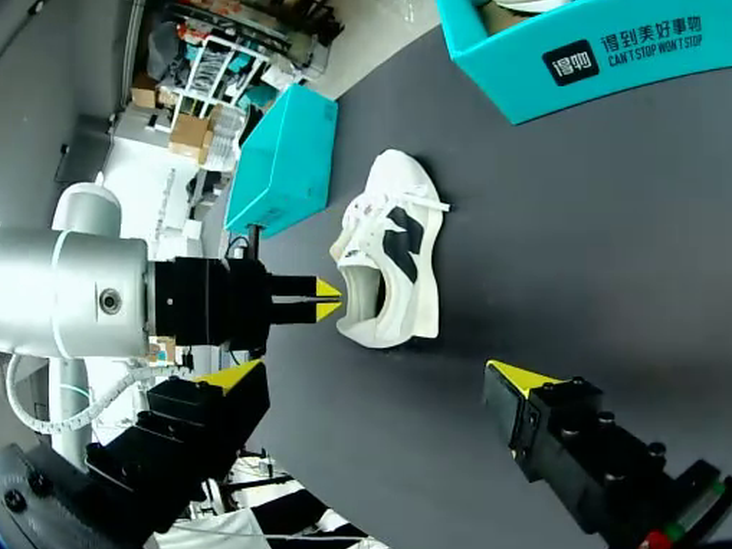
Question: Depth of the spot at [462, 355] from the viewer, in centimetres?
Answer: Close to 34.9 cm.

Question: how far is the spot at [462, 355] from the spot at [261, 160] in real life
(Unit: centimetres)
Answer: About 87.1 cm apart.

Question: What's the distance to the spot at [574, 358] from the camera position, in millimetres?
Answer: 243 mm from the camera.

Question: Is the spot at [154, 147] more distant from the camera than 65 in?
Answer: yep

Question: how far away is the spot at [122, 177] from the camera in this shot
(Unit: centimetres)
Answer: I'd say 326.8 cm.

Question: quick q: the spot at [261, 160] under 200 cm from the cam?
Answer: yep

